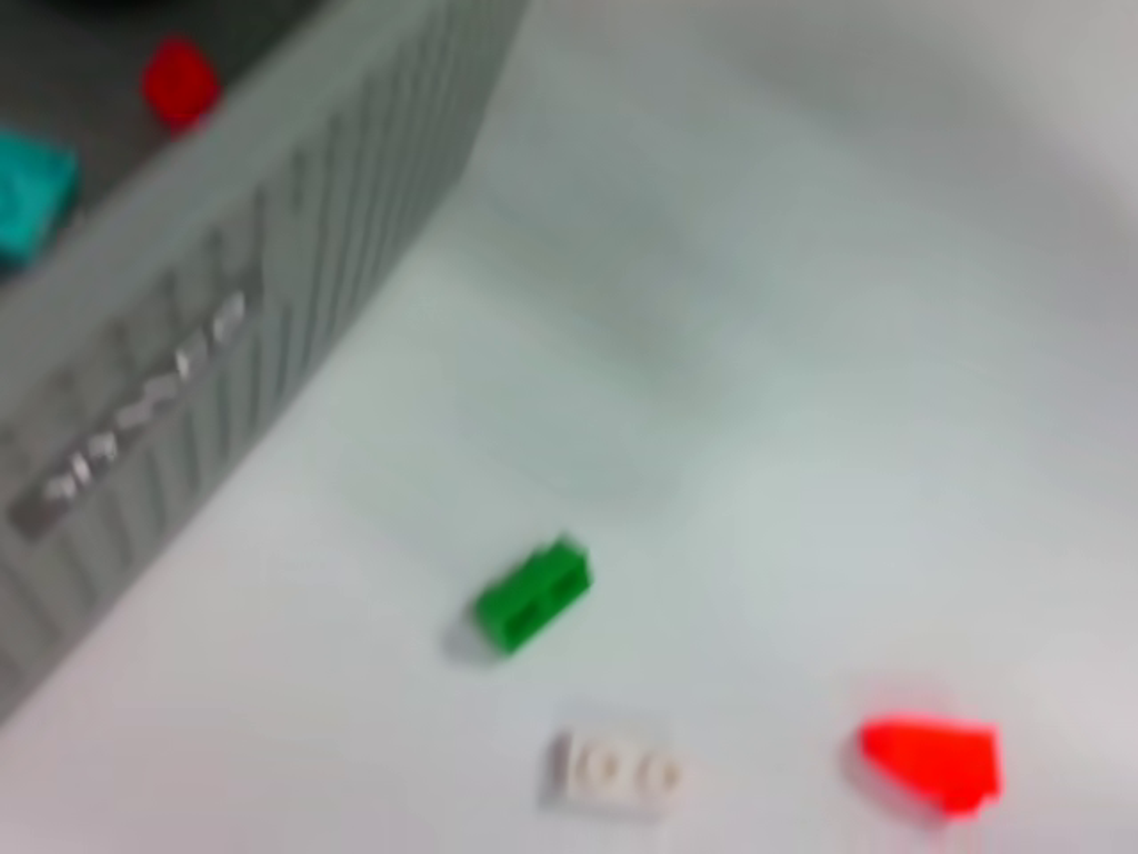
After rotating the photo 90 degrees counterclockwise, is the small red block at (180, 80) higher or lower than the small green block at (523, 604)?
lower

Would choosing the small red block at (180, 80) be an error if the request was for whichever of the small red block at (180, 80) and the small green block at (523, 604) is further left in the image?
no

